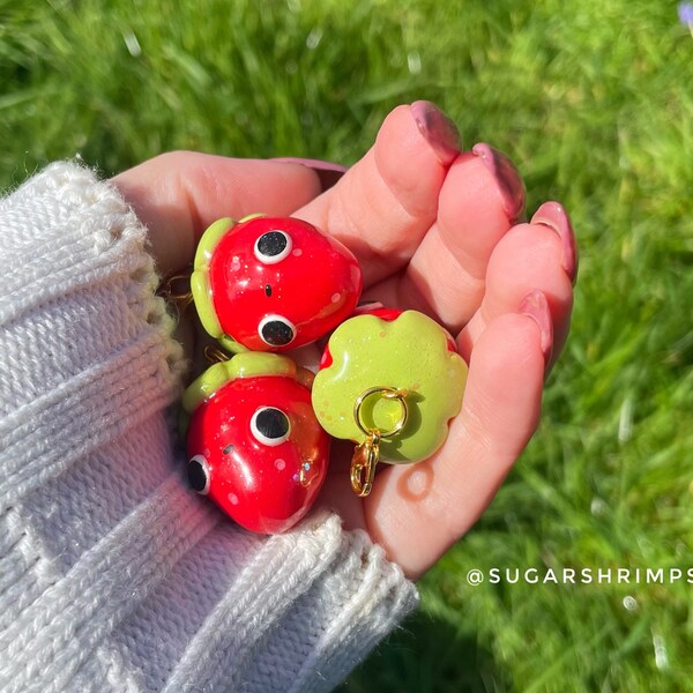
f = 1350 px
Tip to tip, the gold clasp seen at column 373, row 438 measures about 2.1 cm.
The estimated width of the gold jump ring is 1.0 cm.
A grasp on the polymer clay charm seen at column 256, row 440 requires a jaw opening of about 2.5 cm.
